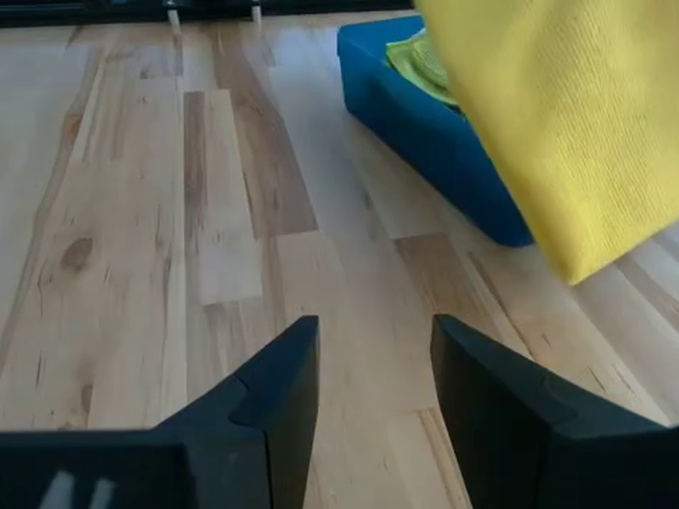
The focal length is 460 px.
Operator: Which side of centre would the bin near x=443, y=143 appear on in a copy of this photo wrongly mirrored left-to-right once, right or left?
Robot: Left.
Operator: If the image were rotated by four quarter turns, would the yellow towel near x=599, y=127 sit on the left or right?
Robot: Right.
